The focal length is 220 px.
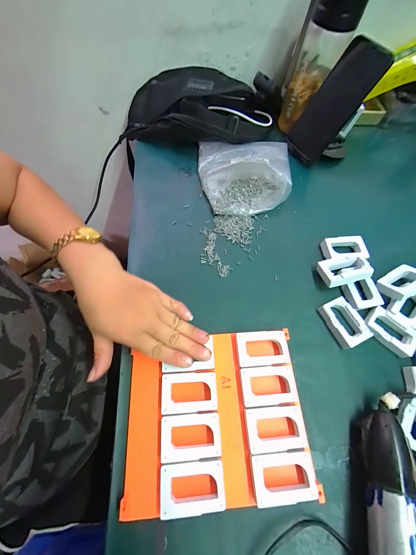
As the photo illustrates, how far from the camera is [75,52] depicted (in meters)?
0.46

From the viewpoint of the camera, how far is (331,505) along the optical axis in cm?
22.1

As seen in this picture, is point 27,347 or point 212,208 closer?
point 27,347

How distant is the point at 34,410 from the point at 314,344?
32.7cm

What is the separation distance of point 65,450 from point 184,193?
39.2cm

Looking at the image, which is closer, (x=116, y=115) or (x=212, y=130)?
(x=212, y=130)

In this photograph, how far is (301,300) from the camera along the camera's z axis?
0.32 metres

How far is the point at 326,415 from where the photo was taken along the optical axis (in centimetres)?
25.7

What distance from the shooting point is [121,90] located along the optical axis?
512 mm

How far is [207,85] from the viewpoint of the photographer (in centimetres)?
43.8

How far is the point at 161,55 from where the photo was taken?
42.1 cm

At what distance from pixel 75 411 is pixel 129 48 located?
619mm

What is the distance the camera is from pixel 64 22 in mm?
413

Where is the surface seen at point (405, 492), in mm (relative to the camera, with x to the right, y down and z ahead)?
(175, 190, 197)

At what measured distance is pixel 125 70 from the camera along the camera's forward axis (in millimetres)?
466

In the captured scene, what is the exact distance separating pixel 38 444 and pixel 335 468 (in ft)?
1.00

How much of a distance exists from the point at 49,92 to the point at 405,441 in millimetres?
921

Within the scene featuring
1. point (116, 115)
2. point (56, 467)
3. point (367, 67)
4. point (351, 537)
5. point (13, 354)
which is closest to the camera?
point (13, 354)

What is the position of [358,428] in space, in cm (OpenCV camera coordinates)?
(16.5, 16.6, 24.4)

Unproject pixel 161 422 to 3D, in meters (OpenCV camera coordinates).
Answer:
(-0.048, 0.149, 0.230)

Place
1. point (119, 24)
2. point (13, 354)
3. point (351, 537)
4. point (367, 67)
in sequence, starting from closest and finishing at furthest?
point (13, 354), point (351, 537), point (367, 67), point (119, 24)

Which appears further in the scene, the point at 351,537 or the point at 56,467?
the point at 56,467

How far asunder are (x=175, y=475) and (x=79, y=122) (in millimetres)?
807
